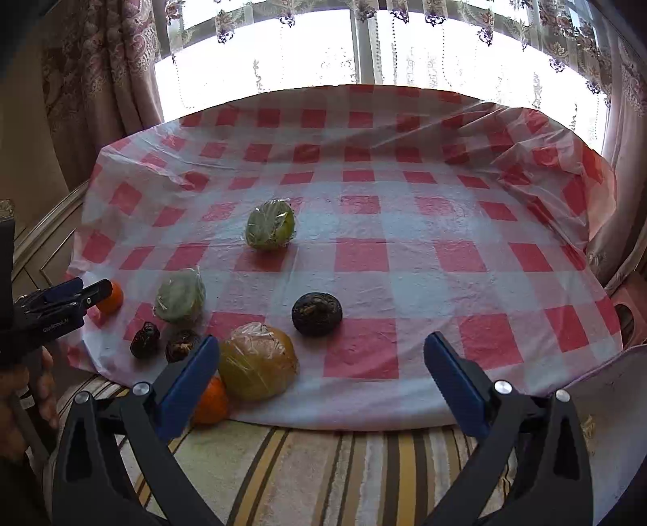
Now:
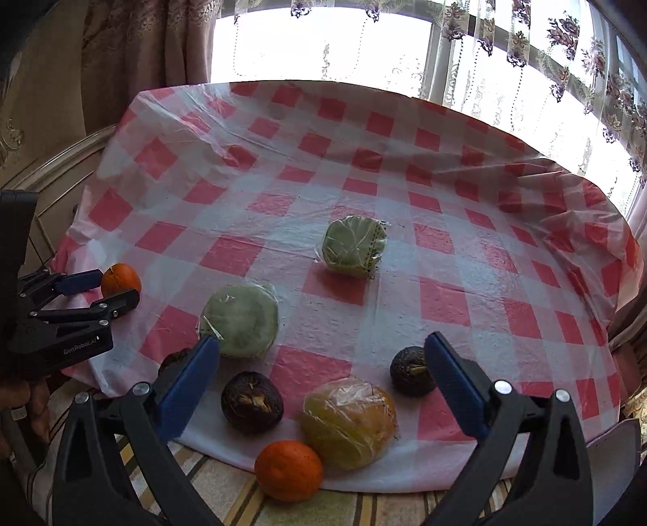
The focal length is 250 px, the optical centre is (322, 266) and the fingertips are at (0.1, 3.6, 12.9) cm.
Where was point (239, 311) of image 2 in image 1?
[176, 288]
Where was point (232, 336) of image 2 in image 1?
[171, 306]
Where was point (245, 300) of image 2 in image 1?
[180, 280]
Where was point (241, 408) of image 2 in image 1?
[175, 354]
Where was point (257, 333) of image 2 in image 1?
[185, 299]
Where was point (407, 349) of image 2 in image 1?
[304, 295]
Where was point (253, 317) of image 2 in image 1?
[183, 289]
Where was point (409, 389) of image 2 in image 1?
[305, 328]
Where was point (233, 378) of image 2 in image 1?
[173, 335]
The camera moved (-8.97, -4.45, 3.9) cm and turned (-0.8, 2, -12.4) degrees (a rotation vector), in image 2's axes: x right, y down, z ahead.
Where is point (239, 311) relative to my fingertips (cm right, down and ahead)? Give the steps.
Match in image 1: (176, 288)
Lens distortion: too large to triangulate
Depth by eye ≈ 16.4 cm
Right of the camera ≈ -5.8 cm
Down from the camera ≈ 3.1 cm
From the fingertips = (right, down, depth) - fingertips = (-5.8, 3.1, 16.4) - (0.1, 3.6, 12.9) = (-5.9, -0.5, 3.5) cm
Between the fingers? no
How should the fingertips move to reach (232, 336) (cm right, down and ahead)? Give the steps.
Match in image 1: (171, 306)
Lens distortion: too large to triangulate
Depth by eye ≈ 15.3 cm
Right of the camera ≈ -6.0 cm
Down from the camera ≈ 4.7 cm
From the fingertips = (right, down, depth) - fingertips = (-6.0, 4.7, 15.3) - (0.1, 3.6, 12.9) = (-6.1, 1.1, 2.4) cm
Between the fingers? no
